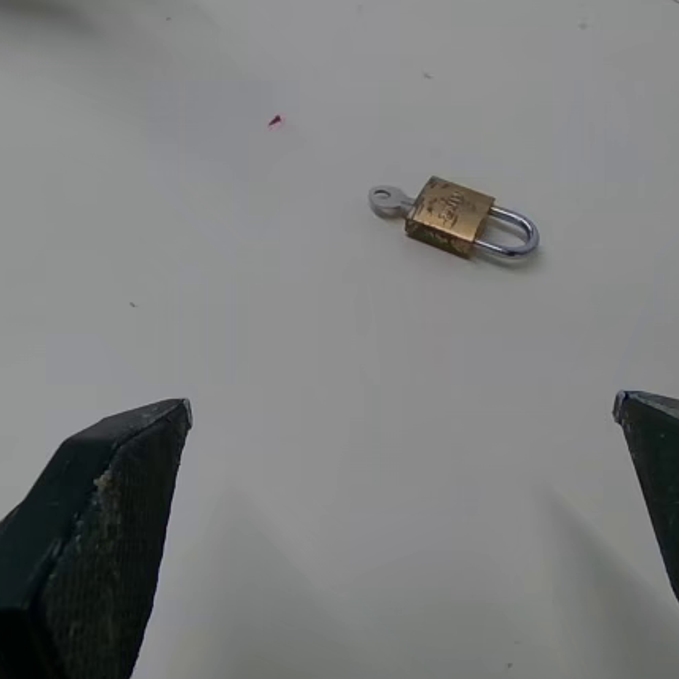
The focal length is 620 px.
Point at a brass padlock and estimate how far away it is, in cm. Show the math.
Position in the image: (447, 217)
Edge pixels: (373, 188), (534, 248)
Apparent size = sqrt((534 - 373)^2 + (248 - 188)^2) = 172 px
Actual size: about 5.9 cm
Depth = focal length * actual size / apparent size = 620 * 5.9 / 172 = 21.3 cm
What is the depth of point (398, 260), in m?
0.204
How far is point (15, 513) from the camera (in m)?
0.065
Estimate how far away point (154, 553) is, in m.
0.084
